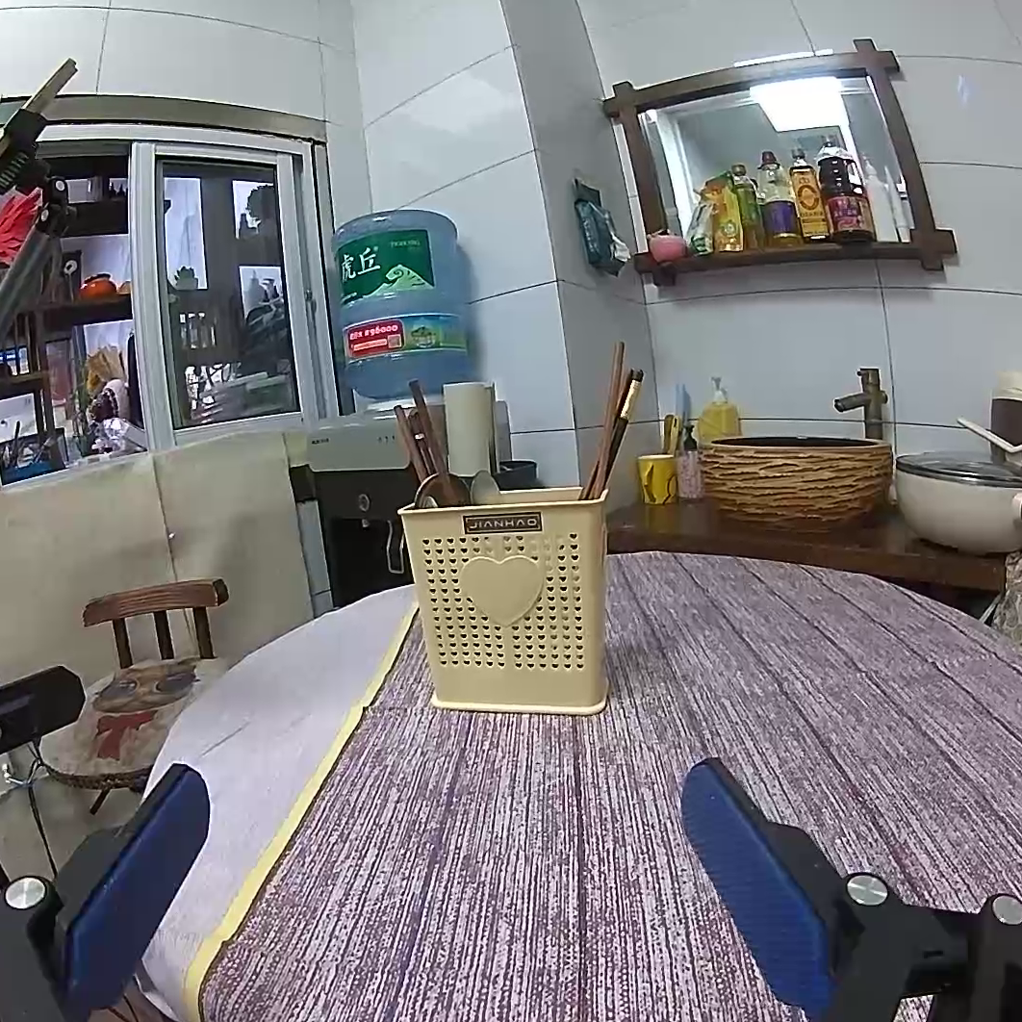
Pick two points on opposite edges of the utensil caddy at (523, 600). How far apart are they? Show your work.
Physical size ≈ 13.1 cm
Endpoints: (418, 601), (605, 600)
Apparent size = sqrt((605 - 418)^2 + (601 - 600)^2) = 187 px
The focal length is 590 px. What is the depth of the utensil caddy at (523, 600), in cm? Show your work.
Distance = focal length * physical size / apparent size = 590 * 13.1 / 187 = 41.3 cm
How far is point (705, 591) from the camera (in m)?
0.630
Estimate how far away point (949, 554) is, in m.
0.630
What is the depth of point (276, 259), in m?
1.169
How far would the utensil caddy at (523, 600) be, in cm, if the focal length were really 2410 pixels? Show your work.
Distance = focal length * physical size / apparent size = 2410 * 13.1 / 187 = 168.8 cm
